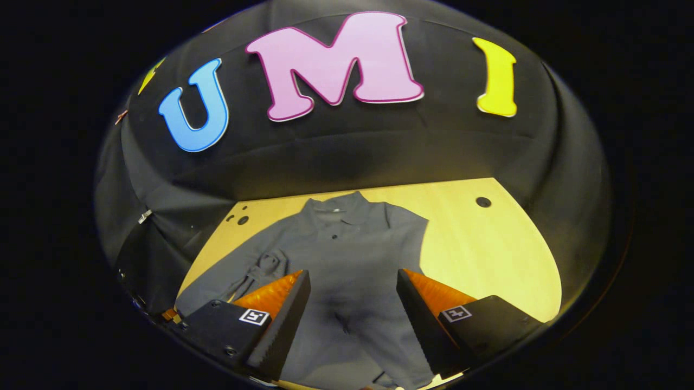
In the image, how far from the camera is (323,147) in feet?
1.435

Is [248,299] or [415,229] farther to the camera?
[415,229]

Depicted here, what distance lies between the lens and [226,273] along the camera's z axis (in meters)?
0.360

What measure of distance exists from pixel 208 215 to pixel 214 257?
14.52 inches

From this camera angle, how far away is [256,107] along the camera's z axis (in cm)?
31.8

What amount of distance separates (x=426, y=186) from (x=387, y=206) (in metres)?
0.183

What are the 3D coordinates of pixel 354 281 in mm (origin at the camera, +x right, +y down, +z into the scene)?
(13, 185, 311)

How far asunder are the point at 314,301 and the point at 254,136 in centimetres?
47.0

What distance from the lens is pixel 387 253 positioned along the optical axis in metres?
0.356

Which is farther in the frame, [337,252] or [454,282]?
[337,252]

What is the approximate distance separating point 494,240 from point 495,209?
135 millimetres

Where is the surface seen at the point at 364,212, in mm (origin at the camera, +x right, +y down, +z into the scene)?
(46, 43, 491)

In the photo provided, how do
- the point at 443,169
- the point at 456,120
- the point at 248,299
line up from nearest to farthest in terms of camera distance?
the point at 248,299 < the point at 456,120 < the point at 443,169

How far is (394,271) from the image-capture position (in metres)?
0.311

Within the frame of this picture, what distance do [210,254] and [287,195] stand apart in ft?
1.316

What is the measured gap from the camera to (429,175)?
522 millimetres

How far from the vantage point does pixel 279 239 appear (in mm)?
460

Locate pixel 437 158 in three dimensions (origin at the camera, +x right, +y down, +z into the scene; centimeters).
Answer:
(26.7, -13.9, 45.6)

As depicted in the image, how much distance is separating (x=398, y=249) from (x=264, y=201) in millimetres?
567

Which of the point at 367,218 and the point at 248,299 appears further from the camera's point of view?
the point at 367,218

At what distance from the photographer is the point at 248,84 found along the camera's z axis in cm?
26.0

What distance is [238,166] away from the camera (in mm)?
486

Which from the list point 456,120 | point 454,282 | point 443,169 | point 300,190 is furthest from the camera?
point 300,190
